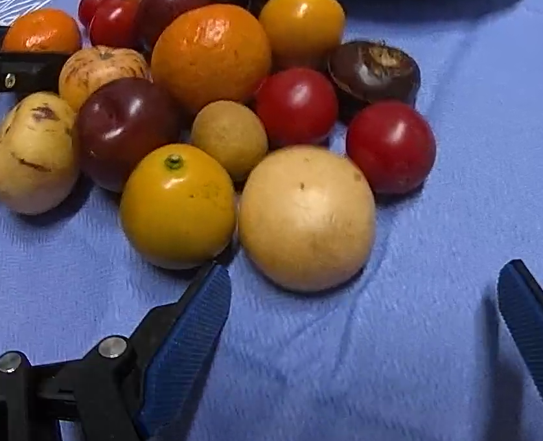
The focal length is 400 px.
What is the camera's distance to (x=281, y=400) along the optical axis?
108 mm

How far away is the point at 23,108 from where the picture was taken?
12.1 cm

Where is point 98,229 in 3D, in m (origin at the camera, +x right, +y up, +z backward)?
(-0.066, -0.005, -0.141)

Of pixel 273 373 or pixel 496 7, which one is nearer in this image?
pixel 273 373

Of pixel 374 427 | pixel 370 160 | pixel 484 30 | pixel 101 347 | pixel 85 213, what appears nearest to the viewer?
pixel 101 347

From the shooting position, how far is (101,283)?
0.131 metres

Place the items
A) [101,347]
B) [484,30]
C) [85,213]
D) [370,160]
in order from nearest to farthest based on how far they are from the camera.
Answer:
[101,347]
[370,160]
[85,213]
[484,30]

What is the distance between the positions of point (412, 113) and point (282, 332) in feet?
0.272

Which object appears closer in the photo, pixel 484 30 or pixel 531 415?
pixel 531 415

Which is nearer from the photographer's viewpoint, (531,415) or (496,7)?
(531,415)

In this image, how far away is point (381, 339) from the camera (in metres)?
0.114

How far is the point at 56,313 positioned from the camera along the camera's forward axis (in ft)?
0.414

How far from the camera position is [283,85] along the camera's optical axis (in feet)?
0.437

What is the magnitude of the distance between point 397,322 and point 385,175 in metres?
0.047

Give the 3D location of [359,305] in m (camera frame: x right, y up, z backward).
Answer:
(0.027, -0.027, -0.120)

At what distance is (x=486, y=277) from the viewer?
0.119 m

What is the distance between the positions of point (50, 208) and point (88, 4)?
0.126 metres

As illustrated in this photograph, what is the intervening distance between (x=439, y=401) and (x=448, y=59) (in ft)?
0.513

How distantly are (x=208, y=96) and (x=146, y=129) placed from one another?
27 millimetres

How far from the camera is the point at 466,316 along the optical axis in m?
0.114

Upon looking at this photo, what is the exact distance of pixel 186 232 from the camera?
108mm

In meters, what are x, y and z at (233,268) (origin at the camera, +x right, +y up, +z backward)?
(-0.013, -0.016, -0.131)
